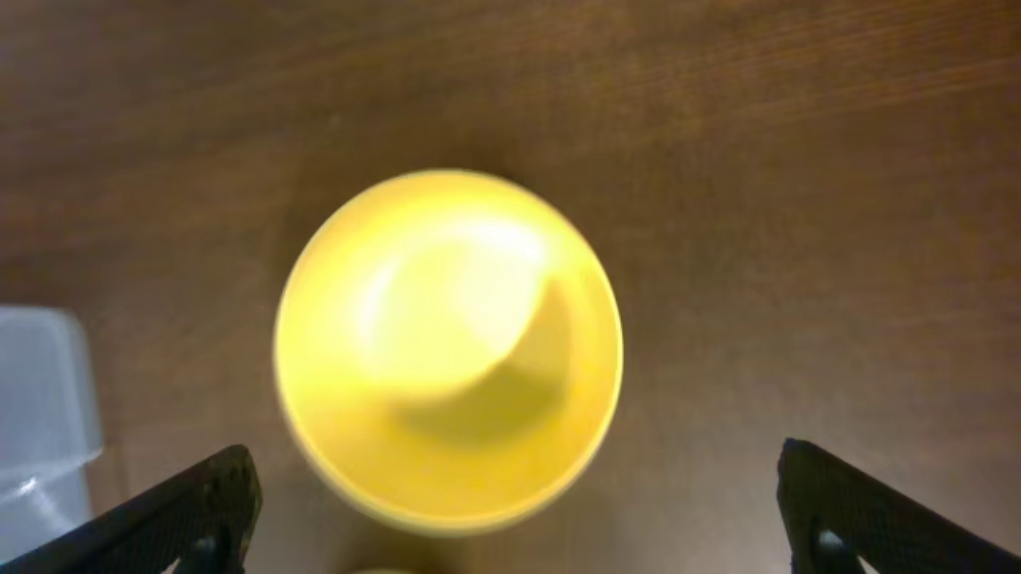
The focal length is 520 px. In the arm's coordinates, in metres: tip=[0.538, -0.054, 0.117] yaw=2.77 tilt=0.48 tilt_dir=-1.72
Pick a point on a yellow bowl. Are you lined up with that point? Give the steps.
Yellow bowl: at (449, 345)
Going straight down, the gripper lands at: (540, 383)
Offset right in the image ≈ -0.039 m
Offset up in the image ≈ 0.014 m
Image right, in the arm's axes = (cos(yaw), sin(yaw)) = (cos(2.77), sin(2.77)) = (-0.932, 0.363)
Image up, in the arm's axes = (-sin(yaw), cos(yaw)) = (-0.363, -0.932)
Move = offset right × image right + offset up × image up = -0.039 × (-0.932, 0.363) + 0.014 × (-0.363, -0.932) = (0.031, -0.027) m
Goal = tip + move = (0.538, -0.054) + (0.031, -0.027) = (0.569, -0.081) m
Distance to move = √(0.031² + (-0.027)²) = 0.041 m
Lined up (within 0.02 m)? 0.041 ≥ 0.02, so no
